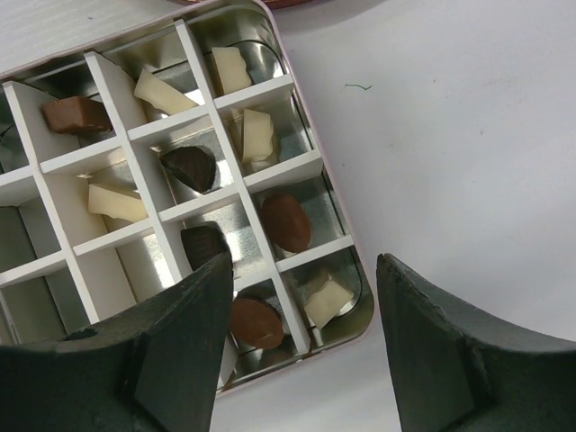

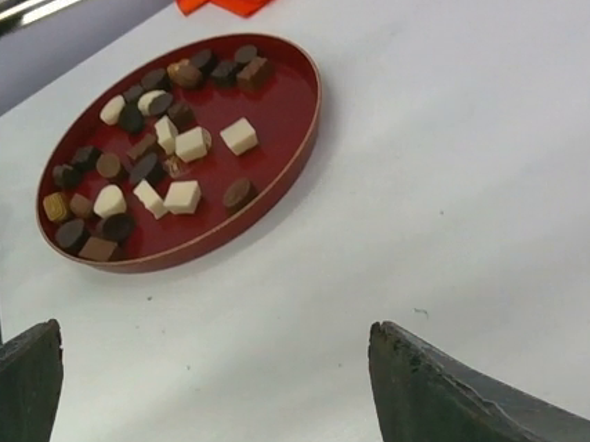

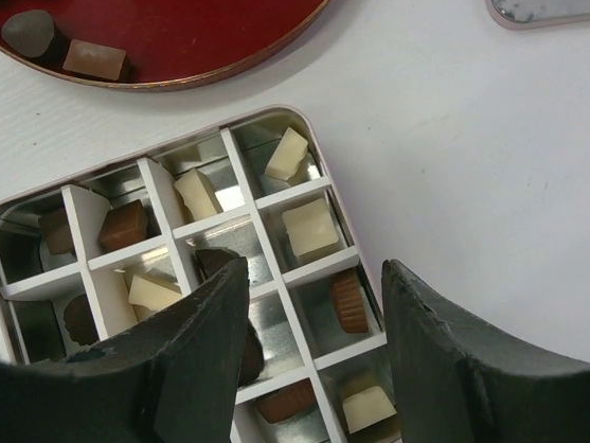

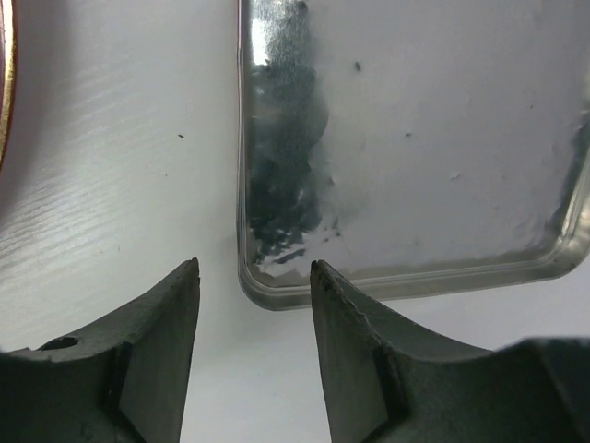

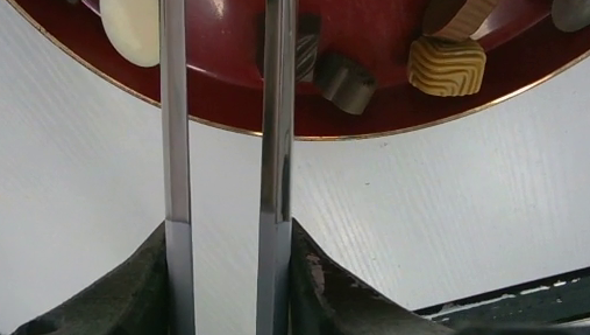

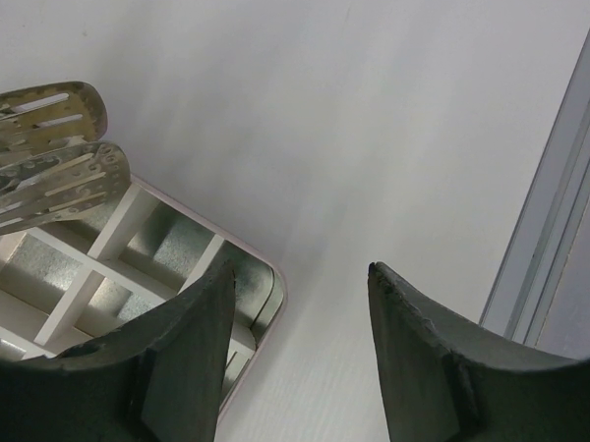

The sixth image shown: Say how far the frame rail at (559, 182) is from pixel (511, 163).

6.4 cm

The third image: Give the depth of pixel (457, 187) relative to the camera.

28.9 cm

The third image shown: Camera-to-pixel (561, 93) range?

29.6 cm

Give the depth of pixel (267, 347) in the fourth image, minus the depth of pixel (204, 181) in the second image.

-33.8 cm

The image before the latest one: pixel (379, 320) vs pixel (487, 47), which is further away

Pixel (487, 47)

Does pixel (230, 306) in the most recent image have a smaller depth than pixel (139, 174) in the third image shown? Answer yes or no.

Yes

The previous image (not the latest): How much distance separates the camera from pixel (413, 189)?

28.8 cm

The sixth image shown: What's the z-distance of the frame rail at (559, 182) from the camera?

33.3 cm

